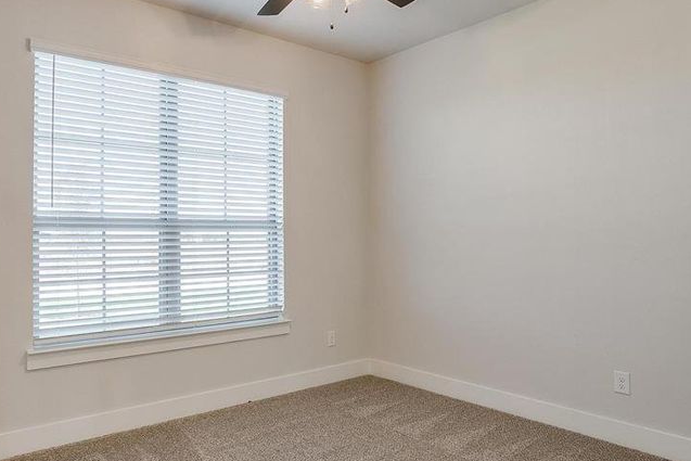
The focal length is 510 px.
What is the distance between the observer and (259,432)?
118 inches

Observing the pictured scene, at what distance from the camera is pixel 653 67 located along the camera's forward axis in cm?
287

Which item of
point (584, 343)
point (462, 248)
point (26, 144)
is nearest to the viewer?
point (26, 144)

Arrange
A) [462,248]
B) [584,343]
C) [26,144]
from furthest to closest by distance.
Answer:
[462,248] > [584,343] > [26,144]

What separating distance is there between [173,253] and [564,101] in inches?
102

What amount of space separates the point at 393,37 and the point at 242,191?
1586mm

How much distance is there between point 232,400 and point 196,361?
0.39m

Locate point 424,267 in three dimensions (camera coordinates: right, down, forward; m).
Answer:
(0.59, 0.28, 3.97)

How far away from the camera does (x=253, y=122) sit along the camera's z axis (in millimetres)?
3625

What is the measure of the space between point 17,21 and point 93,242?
1.26 metres

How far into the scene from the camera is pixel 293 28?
3565 mm

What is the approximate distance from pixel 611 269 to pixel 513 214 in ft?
2.21

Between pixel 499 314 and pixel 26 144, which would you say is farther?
pixel 499 314

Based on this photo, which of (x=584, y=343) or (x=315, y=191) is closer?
(x=584, y=343)

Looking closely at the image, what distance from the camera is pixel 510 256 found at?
3.48 meters

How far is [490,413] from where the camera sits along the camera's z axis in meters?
3.41

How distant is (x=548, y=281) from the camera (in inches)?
129

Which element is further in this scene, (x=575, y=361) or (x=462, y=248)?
(x=462, y=248)

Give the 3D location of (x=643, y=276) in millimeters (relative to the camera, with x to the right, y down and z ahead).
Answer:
(1581, 244, 2905)

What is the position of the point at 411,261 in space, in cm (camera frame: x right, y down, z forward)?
(50, 25, 406)

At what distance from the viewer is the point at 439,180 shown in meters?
3.88

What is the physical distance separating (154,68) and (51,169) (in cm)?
88

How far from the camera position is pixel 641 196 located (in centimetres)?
291
